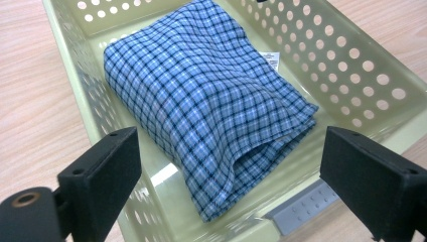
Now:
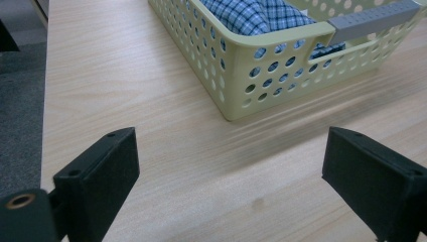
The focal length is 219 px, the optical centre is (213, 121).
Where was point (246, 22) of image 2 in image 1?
[189, 154]
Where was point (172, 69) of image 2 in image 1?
hidden
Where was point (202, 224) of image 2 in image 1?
out of view
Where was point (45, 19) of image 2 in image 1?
out of view
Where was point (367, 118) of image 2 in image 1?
[328, 227]
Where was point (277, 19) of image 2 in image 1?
[233, 116]
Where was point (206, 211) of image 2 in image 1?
out of view
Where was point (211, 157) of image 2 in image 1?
out of view
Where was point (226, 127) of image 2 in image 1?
out of view
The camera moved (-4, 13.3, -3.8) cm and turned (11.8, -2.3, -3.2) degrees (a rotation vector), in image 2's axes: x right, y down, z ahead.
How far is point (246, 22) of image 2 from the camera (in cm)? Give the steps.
Same point in image 1: (189, 154)
Lens distortion: small
Corrected for the turn = (189, 154) rotated by (-11.8, 2.3, 3.2) degrees = (194, 201)
Disparity in y = 201 − 22 = 179 px
Pixels from centre = 201 − 121 = 80 px
Depth = (focal length × move down − pixels from centre × move ahead) ÷ disparity = (219 × 13.3 − 80 × (-3.8)) ÷ 179 = (2912.7 − (-304)) ÷ 179 = 3216.7 ÷ 179 = 18.0 cm
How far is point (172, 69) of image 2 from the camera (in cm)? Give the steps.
Same point in image 1: hidden, so can't triangulate
Estimated depth ≈ 23.0 cm
